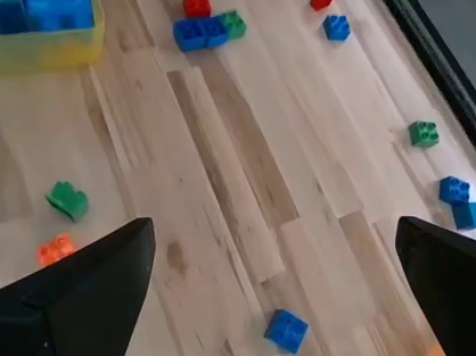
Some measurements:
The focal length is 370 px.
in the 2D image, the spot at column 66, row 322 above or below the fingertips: below
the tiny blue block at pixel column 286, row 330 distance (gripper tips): 29.7 centimetres
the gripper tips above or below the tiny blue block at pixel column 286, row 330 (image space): above
